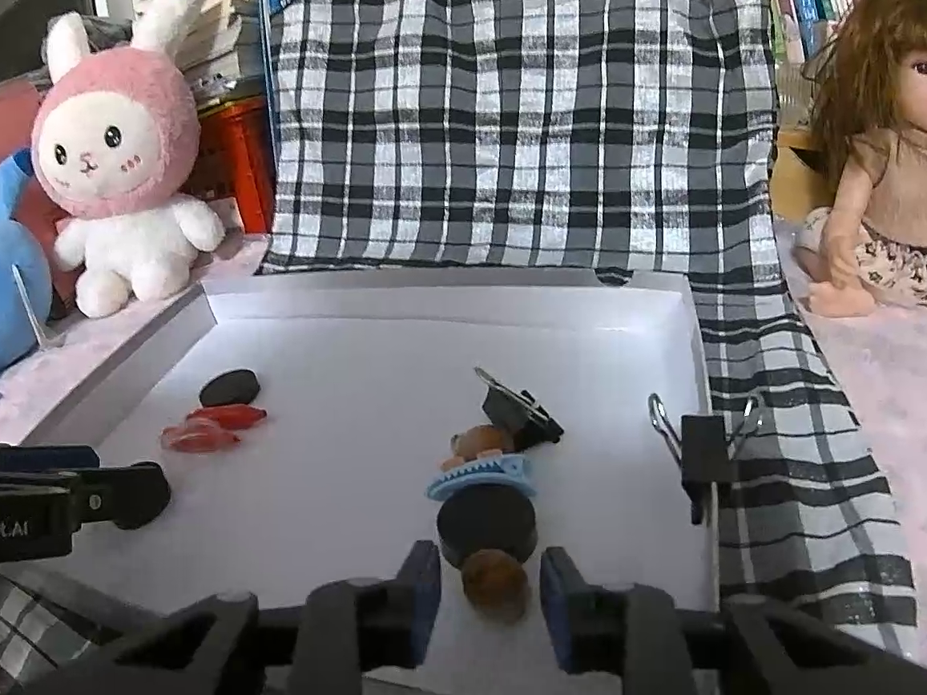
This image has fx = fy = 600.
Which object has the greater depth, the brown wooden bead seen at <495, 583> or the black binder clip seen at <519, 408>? The black binder clip is more distant.
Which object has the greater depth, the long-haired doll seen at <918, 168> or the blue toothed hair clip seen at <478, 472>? The long-haired doll is more distant.
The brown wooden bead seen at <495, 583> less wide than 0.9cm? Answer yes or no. No.
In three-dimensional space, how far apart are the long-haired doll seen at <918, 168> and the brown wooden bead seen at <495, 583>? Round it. Straight line: 36cm.
